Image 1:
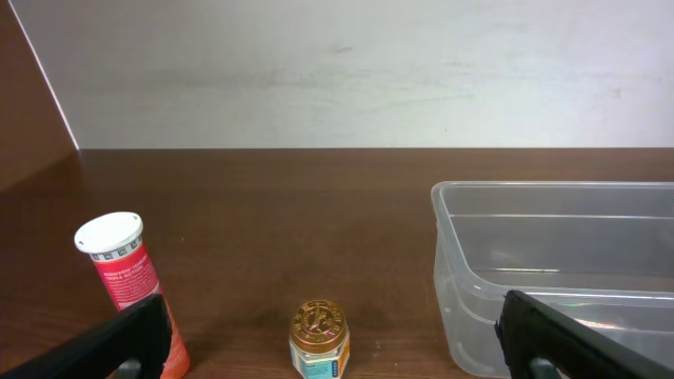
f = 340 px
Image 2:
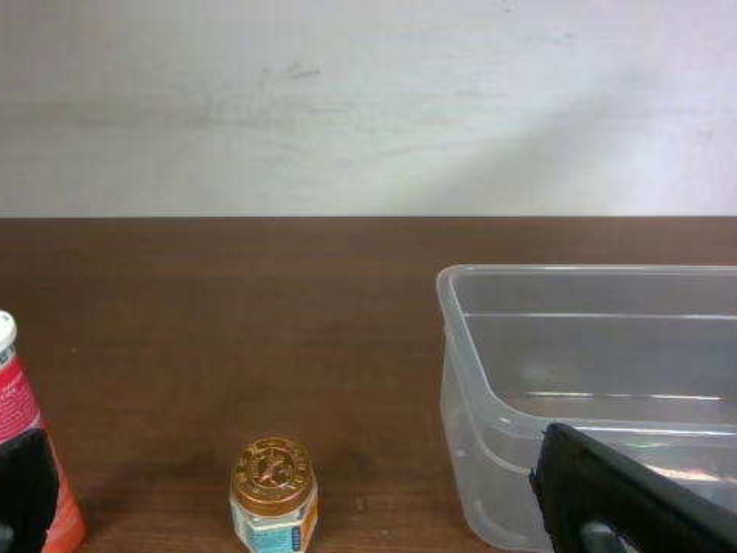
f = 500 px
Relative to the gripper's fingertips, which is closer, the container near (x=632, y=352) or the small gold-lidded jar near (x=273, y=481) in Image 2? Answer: the small gold-lidded jar
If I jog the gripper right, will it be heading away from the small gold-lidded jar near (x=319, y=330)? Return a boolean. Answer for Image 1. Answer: true
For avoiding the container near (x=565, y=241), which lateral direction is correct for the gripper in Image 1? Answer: left
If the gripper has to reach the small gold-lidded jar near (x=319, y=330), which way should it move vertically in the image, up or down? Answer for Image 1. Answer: down
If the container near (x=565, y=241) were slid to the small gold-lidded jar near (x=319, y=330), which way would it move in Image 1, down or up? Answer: down
